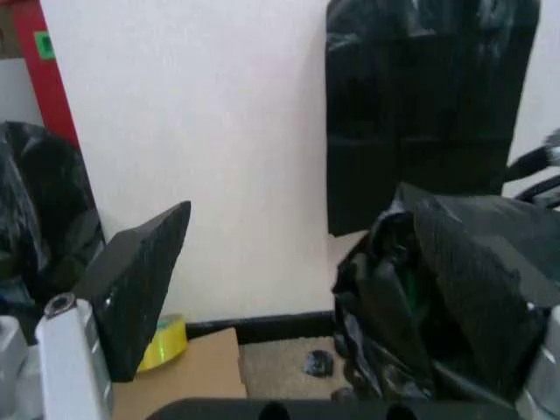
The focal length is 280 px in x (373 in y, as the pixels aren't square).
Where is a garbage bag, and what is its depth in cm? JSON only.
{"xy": [426, 73], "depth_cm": 43.8}
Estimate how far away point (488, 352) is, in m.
0.082
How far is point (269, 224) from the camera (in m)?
0.565
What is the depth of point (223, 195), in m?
0.546
